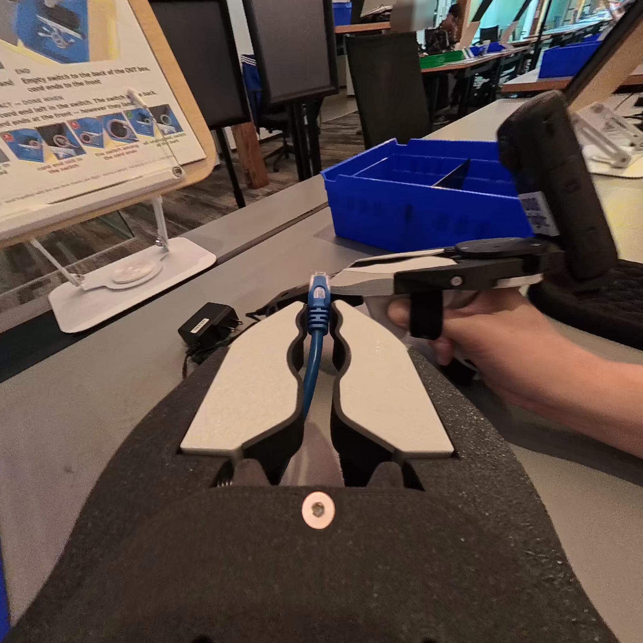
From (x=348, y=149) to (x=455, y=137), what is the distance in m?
3.356

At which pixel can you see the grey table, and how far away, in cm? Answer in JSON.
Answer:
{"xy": [104, 400], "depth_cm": 26.8}

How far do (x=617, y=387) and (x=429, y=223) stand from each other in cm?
24.3

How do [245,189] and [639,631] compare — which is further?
[245,189]

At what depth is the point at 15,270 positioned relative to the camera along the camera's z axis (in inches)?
88.36

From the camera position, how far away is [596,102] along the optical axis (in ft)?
2.159

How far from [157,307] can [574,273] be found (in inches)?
17.13

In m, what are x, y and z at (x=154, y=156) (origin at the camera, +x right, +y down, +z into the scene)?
(-0.204, -0.202, 0.330)

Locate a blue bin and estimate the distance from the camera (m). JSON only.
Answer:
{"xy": [417, 198], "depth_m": 0.323}

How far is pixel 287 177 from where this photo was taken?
10.307 ft

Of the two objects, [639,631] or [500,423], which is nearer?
[639,631]

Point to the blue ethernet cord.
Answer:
(315, 351)

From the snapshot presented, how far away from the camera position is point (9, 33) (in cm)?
25.2

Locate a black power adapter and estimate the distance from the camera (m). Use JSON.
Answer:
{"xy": [208, 325], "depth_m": 0.292}

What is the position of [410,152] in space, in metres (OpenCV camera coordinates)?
(0.161, -0.305, 0.487)

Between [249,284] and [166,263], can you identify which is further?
[166,263]

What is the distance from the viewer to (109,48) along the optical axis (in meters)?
0.296

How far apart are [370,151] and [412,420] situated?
502mm

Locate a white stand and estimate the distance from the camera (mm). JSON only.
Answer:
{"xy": [132, 271], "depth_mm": 428}

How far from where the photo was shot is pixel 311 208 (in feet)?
1.871

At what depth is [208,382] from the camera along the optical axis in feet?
0.265

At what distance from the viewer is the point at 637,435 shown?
15.6cm
